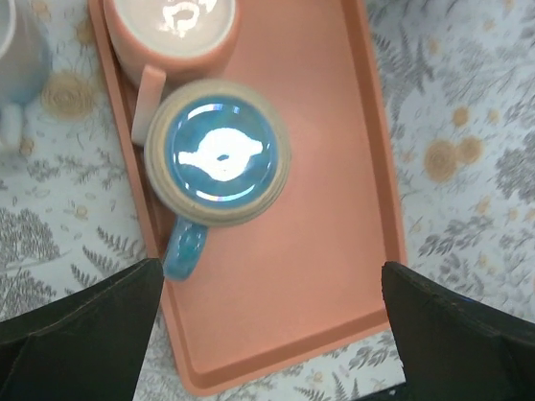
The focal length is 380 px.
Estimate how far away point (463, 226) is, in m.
0.422
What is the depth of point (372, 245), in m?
0.372
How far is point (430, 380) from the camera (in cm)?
10.3
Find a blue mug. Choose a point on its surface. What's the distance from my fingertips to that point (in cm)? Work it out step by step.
Where the fingertips would meet: pixel (270, 269), depth ≈ 14.9 cm
Blue mug: pixel (217, 149), depth ≈ 20.8 cm
Forward = object depth - fingertip depth = 20.8 - 14.9 = 5.9 cm
Right of the fingertips ≈ -3.0 cm
Down from the fingertips ≈ -5.9 cm
Distance = √(forward² + right² + down²) = √(5.9² + (-3.0)² + (-5.9)²) = 8.9 cm
